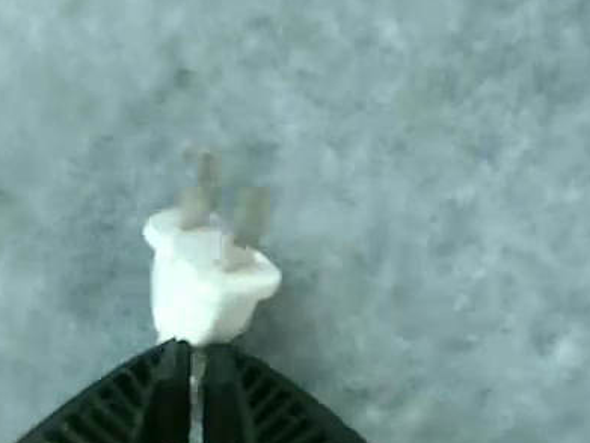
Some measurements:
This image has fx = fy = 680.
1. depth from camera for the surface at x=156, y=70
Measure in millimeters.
118 millimeters
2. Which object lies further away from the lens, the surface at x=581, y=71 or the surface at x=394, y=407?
The surface at x=394, y=407
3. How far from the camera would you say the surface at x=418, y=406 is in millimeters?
114 millimeters
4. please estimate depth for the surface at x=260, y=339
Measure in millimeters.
120 millimeters
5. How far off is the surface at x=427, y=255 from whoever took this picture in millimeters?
108 millimeters
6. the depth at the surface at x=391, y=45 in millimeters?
103 millimeters
